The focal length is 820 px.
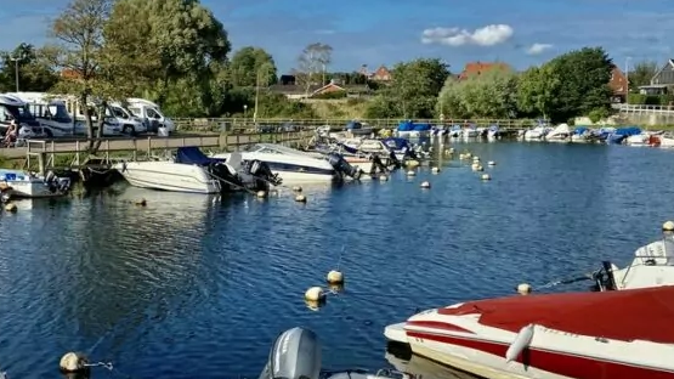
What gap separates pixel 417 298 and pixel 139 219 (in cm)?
1645

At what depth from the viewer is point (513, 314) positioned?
14.7m

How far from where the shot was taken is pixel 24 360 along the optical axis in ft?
52.4

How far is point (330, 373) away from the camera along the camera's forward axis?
12.6 metres

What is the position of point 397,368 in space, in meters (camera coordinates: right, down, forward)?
(1.19, 3.53, 16.12)

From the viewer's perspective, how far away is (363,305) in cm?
2102

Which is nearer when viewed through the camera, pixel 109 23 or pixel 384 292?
pixel 384 292

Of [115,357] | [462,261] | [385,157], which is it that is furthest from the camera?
[385,157]

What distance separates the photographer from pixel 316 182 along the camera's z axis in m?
49.6

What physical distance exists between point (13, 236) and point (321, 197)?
18201 mm

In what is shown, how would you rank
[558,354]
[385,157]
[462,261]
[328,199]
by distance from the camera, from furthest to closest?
[385,157] > [328,199] > [462,261] > [558,354]

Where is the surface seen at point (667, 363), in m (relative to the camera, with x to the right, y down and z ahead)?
(5.04, 2.68, 12.79)

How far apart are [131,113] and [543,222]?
134 feet

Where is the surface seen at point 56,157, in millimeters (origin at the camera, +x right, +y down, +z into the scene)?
(-16563, -1904, 47645)

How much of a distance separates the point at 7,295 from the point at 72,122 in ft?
138

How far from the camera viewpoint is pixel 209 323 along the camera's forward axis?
18906 mm

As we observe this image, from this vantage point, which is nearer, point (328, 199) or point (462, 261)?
point (462, 261)

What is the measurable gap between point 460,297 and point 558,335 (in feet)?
27.1

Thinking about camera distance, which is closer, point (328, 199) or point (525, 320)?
point (525, 320)

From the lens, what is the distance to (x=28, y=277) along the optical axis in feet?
75.1

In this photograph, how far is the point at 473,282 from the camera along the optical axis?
23936 millimetres

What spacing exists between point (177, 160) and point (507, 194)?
18.2 m

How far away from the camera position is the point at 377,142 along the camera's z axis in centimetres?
6741
